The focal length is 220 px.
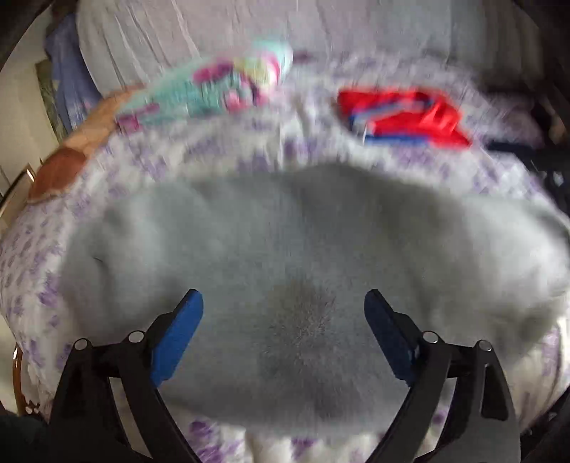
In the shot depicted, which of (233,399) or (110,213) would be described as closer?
(233,399)

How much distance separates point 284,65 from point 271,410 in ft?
2.37

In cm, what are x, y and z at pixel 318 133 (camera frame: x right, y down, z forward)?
(5.4, -15.5, 30.6)

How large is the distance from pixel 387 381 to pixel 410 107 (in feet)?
1.29

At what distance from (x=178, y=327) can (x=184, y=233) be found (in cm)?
8.1

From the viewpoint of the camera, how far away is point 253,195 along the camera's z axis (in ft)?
0.54

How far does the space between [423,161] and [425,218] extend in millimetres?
157

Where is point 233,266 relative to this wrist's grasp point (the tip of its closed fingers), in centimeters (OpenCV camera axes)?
(-3.1, -1.5, 0.3)

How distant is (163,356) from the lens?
0.212ft

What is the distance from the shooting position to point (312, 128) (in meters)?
0.32

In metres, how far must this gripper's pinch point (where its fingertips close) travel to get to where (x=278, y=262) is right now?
0.02

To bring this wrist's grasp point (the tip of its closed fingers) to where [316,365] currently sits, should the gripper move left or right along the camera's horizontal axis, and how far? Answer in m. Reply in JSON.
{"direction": "right", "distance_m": 0.019}

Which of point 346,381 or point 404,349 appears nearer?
point 404,349

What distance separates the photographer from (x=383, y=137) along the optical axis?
0.922 feet

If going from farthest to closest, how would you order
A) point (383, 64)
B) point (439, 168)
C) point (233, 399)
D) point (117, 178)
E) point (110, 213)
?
point (383, 64) > point (117, 178) > point (439, 168) > point (110, 213) > point (233, 399)

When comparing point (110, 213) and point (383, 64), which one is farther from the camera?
point (383, 64)

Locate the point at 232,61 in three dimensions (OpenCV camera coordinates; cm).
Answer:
(-10.5, -35.6, 33.8)

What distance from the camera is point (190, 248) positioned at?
141 millimetres

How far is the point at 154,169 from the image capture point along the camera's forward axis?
0.28m

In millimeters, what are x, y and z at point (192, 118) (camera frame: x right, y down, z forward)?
(-196, -250, 396)

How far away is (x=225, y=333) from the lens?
4.57 inches

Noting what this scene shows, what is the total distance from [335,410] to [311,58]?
880 millimetres

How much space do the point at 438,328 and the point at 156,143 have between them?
0.48 m

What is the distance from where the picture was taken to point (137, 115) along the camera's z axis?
0.41 metres

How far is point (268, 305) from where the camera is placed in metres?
0.12

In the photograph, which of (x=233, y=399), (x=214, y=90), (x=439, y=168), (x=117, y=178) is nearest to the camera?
(x=233, y=399)

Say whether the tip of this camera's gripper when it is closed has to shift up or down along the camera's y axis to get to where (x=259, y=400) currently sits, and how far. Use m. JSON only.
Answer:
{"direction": "down", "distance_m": 0.058}
